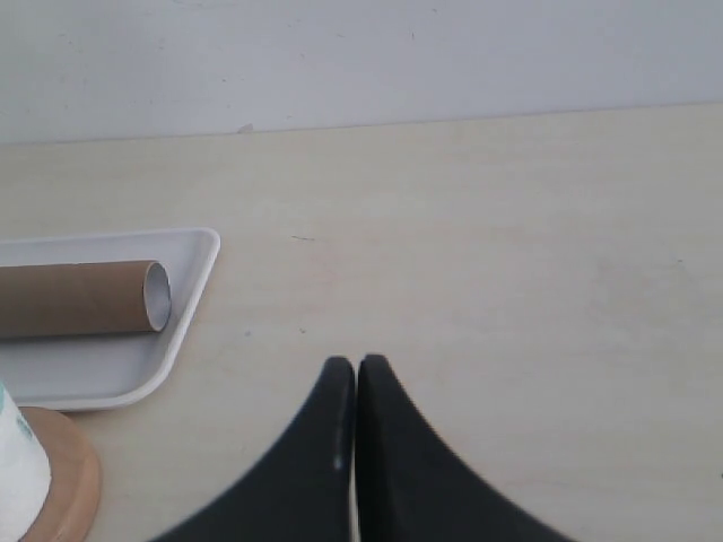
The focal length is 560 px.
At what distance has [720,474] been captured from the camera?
273 millimetres

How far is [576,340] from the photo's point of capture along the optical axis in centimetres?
35.4

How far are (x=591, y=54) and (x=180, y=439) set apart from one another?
545 millimetres

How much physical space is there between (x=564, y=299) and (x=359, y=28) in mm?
378

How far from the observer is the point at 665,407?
1.009ft

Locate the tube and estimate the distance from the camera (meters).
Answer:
(78,298), 0.375 meters

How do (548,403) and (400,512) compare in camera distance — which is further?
(548,403)

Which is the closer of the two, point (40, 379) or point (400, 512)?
point (400, 512)

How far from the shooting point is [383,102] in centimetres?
65.4

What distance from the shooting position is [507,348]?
0.36 meters

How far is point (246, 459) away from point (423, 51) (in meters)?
0.47

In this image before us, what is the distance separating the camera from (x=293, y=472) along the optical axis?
7.4cm

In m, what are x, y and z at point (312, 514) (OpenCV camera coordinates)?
(-0.005, 0.030, 0.063)

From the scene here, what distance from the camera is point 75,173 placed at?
0.66m

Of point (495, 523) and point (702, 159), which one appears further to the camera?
point (702, 159)

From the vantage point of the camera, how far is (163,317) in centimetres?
40.5

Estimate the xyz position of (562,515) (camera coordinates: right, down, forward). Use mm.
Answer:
(95, 126, 266)

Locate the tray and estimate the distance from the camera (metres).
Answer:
(102, 367), 0.381 metres

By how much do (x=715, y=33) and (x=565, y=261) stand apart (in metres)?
0.34
